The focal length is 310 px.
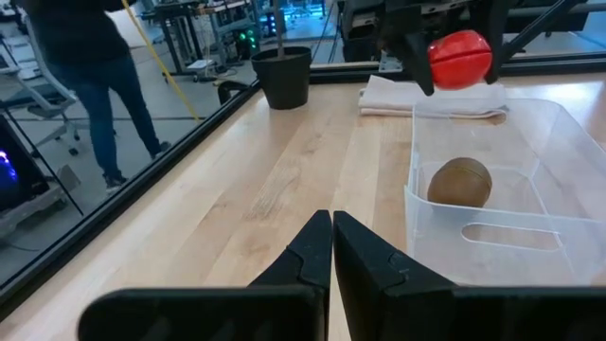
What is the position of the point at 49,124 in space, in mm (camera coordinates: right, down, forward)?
(-2570, -491, 3046)

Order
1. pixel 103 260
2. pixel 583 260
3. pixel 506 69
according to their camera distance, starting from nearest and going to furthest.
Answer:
pixel 583 260 < pixel 103 260 < pixel 506 69

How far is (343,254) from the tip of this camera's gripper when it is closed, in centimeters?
2.4

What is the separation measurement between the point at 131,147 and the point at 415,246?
279.1cm

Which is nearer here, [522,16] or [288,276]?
[288,276]

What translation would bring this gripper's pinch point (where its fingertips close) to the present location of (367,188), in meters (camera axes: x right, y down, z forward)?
(0.062, -0.001, 0.248)

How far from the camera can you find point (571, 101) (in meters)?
0.483

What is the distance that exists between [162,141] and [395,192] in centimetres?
264.2

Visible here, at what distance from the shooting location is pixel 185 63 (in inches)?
174.67

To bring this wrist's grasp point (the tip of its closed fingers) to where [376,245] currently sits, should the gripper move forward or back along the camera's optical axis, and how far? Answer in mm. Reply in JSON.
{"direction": "back", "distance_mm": 32}

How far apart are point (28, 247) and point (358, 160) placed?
2.007 meters

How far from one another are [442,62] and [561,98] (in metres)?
0.383

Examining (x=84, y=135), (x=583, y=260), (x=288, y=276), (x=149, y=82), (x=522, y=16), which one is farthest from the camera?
(x=149, y=82)

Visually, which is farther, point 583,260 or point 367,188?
point 367,188

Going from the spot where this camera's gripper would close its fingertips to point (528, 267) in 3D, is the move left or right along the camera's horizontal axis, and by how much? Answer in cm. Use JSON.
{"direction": "right", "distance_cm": 17.0}

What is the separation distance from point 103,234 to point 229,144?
0.727 feet

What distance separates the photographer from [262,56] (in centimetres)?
61.8

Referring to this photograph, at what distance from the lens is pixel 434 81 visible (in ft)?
0.905

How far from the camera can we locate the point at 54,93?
251.1 centimetres

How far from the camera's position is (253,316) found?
3.6 cm

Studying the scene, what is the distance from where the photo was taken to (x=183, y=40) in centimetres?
433.8

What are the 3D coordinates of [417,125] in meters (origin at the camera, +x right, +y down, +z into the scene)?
(0.173, -0.074, 0.475)

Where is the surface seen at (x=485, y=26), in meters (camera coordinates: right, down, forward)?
(0.162, -0.132, 0.274)

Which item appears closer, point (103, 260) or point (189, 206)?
point (103, 260)

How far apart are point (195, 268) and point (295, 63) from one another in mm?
401

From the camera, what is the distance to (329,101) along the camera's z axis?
0.611m

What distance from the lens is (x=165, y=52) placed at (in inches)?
182.65
